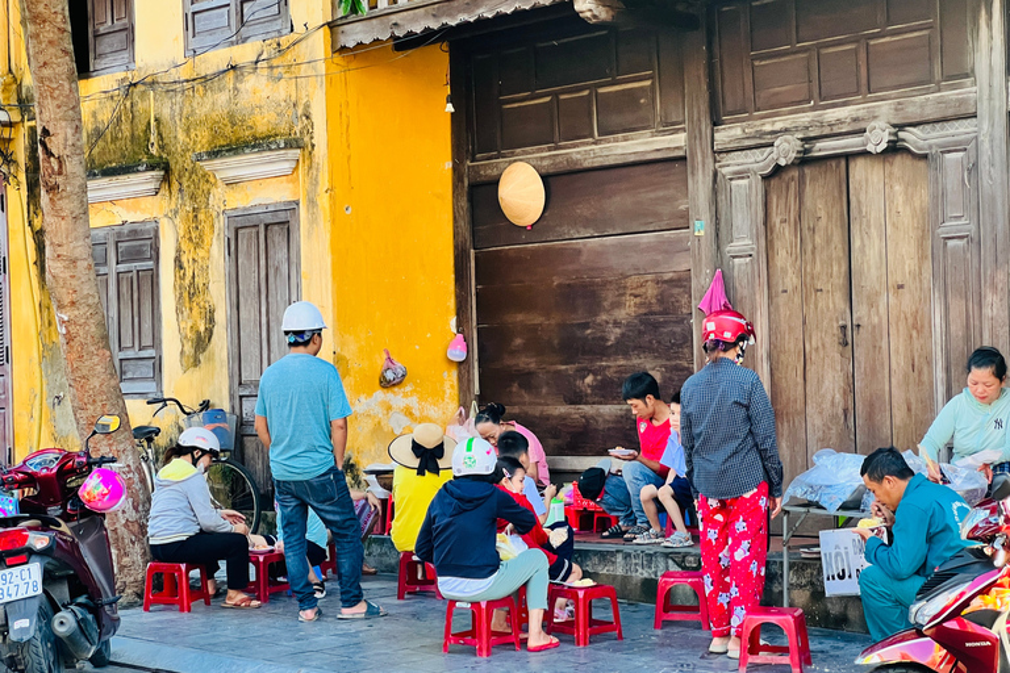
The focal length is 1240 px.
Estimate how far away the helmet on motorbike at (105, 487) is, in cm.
683.2
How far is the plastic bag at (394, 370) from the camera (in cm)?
1090.6
